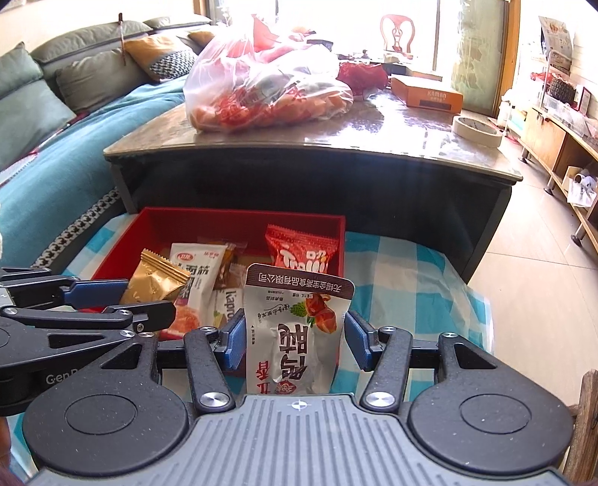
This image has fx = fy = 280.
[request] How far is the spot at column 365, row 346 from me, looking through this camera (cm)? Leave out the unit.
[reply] 9.4
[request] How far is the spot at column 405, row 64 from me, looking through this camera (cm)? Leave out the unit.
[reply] 71.3
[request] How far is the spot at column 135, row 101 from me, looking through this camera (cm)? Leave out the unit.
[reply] 65.7
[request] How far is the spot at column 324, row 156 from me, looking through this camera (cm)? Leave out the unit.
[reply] 31.8
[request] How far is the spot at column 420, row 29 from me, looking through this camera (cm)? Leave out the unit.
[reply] 234.6
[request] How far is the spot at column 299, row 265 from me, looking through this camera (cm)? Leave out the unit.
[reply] 27.8
